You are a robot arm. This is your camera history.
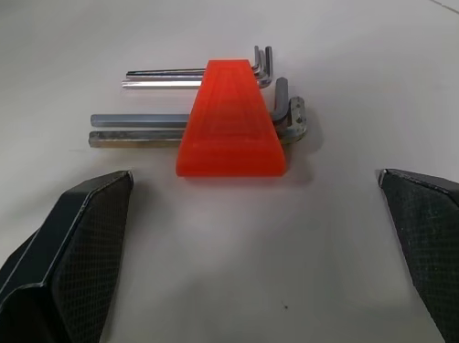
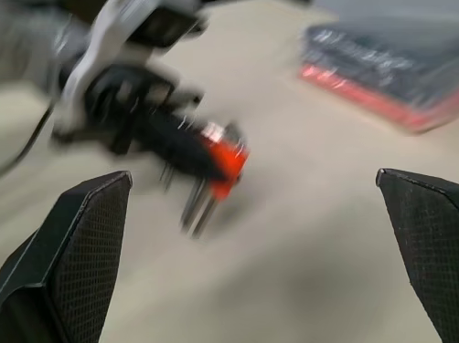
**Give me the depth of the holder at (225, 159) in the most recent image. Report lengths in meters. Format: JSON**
{"estimate_m": 0.231}

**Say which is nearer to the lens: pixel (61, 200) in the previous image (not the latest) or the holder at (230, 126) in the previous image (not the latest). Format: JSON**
{"estimate": "pixel (61, 200) in the previous image (not the latest)"}

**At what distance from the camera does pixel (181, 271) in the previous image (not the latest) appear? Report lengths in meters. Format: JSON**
{"estimate_m": 0.086}

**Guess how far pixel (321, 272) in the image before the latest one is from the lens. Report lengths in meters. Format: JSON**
{"estimate_m": 0.087}

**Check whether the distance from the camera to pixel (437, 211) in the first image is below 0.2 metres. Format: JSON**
{"estimate": true}

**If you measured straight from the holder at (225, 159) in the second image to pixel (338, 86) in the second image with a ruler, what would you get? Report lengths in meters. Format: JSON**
{"estimate_m": 0.294}

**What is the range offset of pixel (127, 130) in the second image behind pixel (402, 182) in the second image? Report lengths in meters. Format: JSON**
{"estimate_m": 0.151}

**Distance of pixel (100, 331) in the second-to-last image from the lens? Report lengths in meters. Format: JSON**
{"estimate_m": 0.076}

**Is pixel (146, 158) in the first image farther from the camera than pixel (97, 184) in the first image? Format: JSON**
{"estimate": true}

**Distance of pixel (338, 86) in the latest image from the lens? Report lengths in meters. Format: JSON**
{"estimate_m": 0.469}

